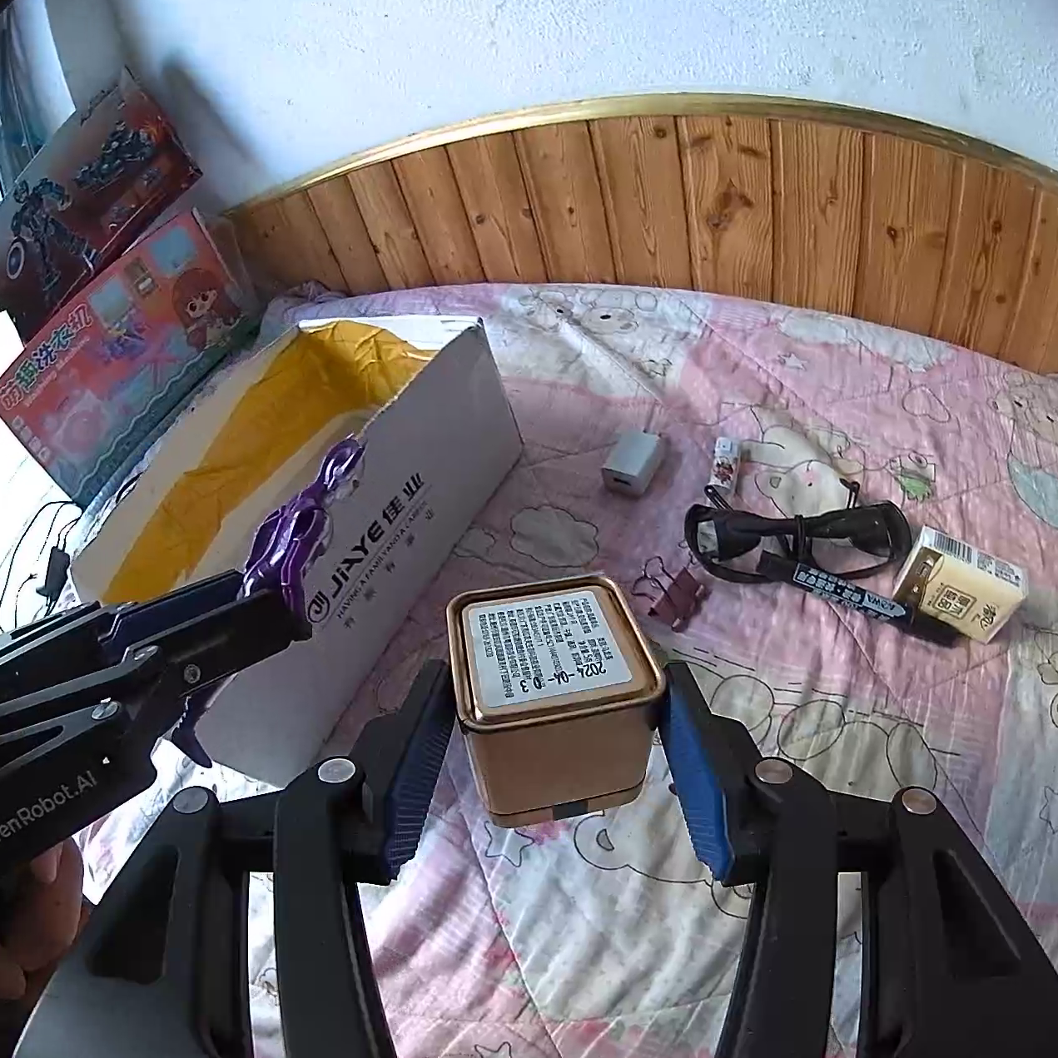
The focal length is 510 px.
Taking the gold tin at (556, 676) as the reference, is the white charger closer or farther from the camera's point of view? Answer: farther
The white charger stays where it is. Does the gold tin at (556, 676) need to move up or down in the image to get there? Answer: up
If the gripper fingers can only open to 10 cm, is the gold tin at (556, 676) too wide to fit between them? Answer: Nope.
